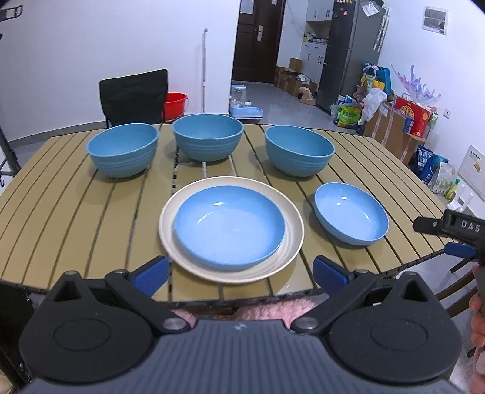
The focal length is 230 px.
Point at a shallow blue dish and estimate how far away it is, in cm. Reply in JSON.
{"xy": [229, 227], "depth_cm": 31.7}
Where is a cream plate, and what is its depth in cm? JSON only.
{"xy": [293, 239], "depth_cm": 30.2}
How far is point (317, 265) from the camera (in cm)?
12.8
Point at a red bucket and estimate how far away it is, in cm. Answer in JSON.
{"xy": [176, 104], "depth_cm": 150.3}
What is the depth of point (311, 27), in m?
3.154
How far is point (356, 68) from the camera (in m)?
2.197
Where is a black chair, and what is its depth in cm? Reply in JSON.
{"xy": [133, 95], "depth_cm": 92.2}
